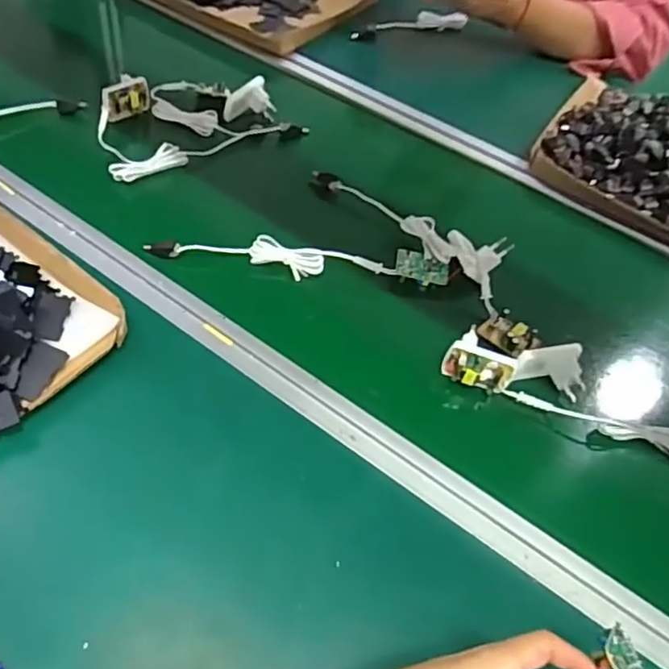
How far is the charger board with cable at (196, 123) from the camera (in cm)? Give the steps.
Edges: (112, 179), (303, 128)
Actual size ≈ 24.9 cm
Size in pixels = sqrt((303 - 112)^2 + (179 - 128)^2) = 198 px
Focal length ≈ 610 px
Depth = focal length * actual size / size in pixels = 610 * 24.9 / 198 = 76.7 cm
